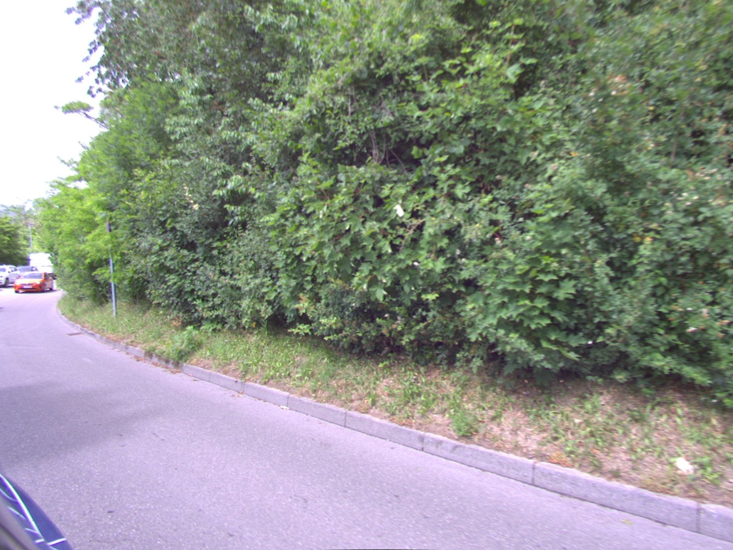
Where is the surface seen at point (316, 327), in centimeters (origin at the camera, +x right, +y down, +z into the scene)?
(-69, 70, 634)

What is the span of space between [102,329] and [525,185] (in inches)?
442

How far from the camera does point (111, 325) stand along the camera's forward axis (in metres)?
11.5

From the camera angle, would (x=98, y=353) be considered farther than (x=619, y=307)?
Yes

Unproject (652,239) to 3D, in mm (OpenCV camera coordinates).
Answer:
(2151, -256, 3369)

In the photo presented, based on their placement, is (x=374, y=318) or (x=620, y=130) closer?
(x=620, y=130)

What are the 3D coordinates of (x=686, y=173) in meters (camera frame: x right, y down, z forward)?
(2.22, -0.69, 3.09)

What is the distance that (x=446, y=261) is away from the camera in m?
4.03

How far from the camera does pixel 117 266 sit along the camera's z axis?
13.7 meters

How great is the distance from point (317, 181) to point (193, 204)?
4.27m

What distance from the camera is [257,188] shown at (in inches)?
288

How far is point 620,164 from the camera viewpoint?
135 inches

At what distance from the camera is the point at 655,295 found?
9.88 ft

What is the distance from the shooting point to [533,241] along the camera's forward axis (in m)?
3.58

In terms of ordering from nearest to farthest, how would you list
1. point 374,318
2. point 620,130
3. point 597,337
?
point 620,130 < point 597,337 < point 374,318

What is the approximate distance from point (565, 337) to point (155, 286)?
854 cm

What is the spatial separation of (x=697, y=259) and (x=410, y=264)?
227cm

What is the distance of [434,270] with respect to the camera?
4320 millimetres

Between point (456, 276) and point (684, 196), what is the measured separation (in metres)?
1.87

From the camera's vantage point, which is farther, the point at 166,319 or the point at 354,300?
the point at 166,319

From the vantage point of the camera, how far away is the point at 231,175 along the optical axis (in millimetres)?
7995

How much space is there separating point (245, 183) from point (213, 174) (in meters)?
0.66

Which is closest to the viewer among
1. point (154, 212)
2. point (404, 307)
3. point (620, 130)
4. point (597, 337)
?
point (620, 130)
